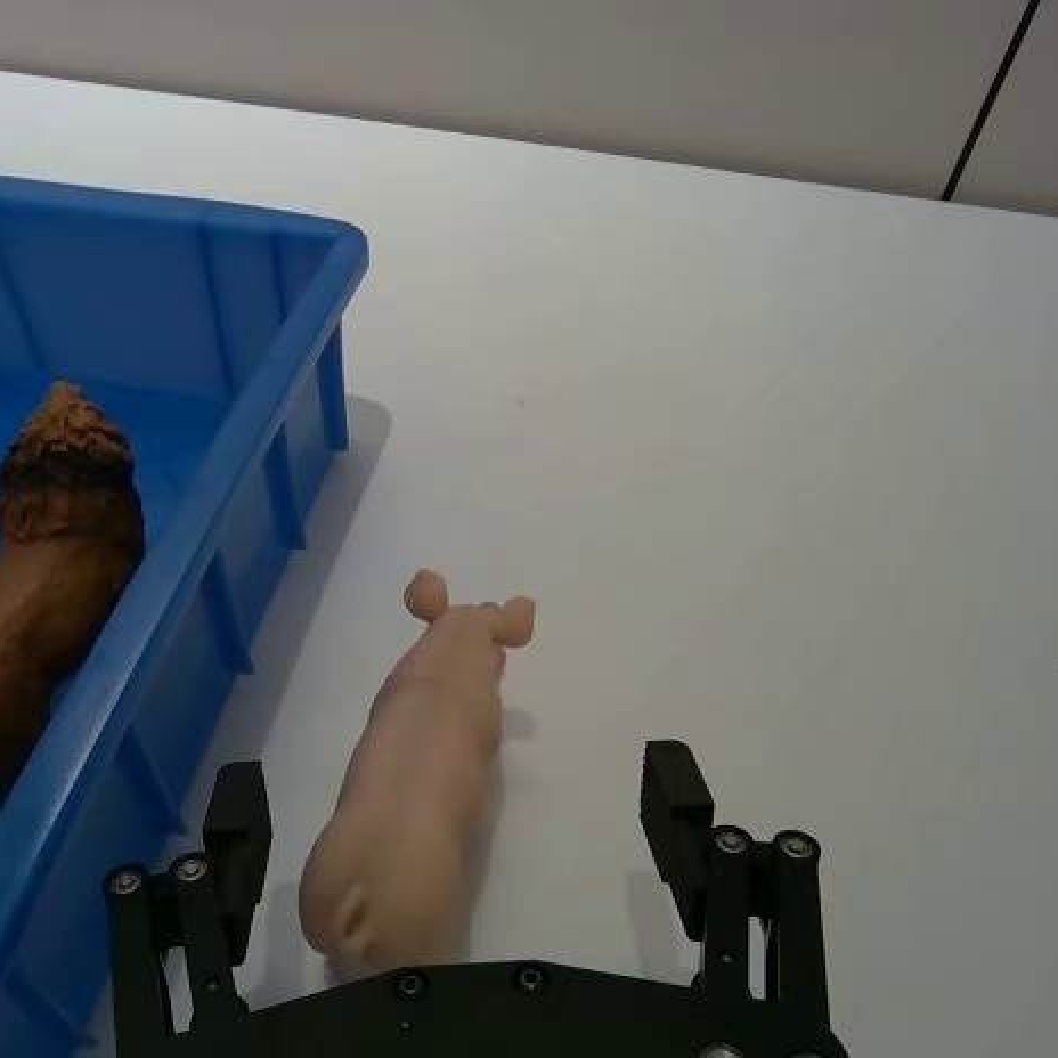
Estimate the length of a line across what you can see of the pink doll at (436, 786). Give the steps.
Real size ≈ 3.0 cm
Edges: (348, 768), (493, 799)
Size in pixels = sqrt((493 - 348)^2 + (799 - 768)^2) = 148 px
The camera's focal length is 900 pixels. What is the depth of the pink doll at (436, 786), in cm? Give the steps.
Distance from the camera = focal length * real size / size in pixels = 900 * 3.0 / 148 = 18.2 cm
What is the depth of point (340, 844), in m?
0.162
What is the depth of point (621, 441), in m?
0.311
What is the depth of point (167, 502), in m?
0.286
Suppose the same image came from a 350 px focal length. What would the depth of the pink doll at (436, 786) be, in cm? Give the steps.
Distance from the camera = focal length * real size / size in pixels = 350 * 3.0 / 148 = 7.1 cm
